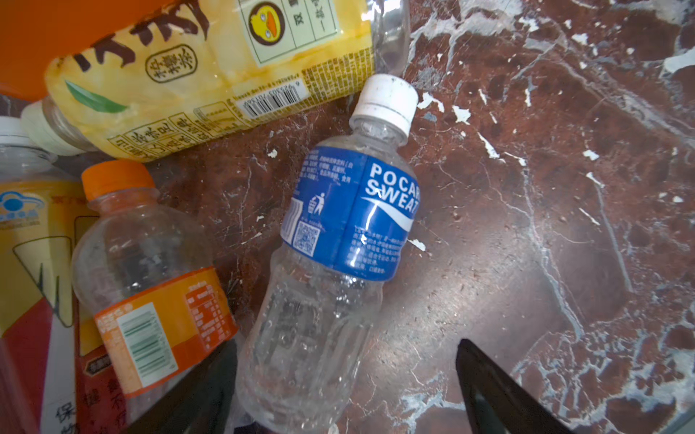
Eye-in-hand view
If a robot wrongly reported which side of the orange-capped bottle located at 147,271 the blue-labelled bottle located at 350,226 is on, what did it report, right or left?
left

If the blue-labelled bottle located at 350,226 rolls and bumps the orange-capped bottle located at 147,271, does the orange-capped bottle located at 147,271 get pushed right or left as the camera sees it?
left

